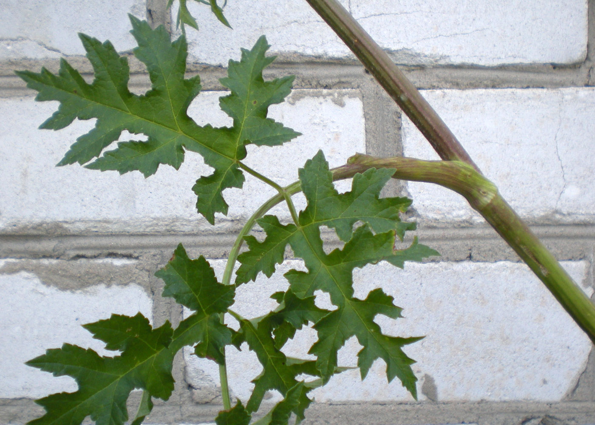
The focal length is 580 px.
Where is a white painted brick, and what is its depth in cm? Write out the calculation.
Position in the image: (458, 328)
Opposite edges: (184, 352), (580, 331)
Apparent size = √((580 - 184)² + (352 - 331)²) = 397 px
Physical size ≈ 24.5 cm
Distance from the camera = focal length × physical size / apparent size = 580 × 24.5 / 397 = 35.8 cm
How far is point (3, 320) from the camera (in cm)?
35.4
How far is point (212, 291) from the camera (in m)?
0.193
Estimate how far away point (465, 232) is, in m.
0.352
